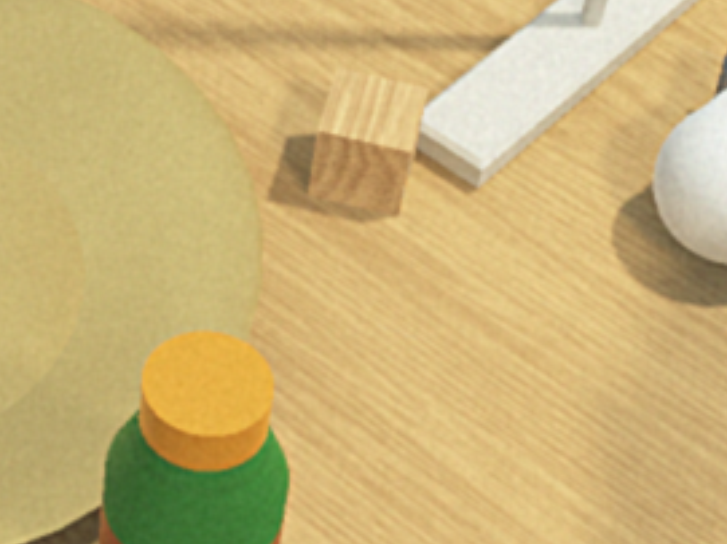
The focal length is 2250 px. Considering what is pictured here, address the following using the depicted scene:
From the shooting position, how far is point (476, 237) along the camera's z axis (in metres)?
0.702

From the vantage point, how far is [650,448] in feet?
2.153

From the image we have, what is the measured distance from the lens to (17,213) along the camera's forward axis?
0.679 m

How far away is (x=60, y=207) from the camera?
0.683 meters

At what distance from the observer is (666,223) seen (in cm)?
69.5

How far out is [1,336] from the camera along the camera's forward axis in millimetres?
647
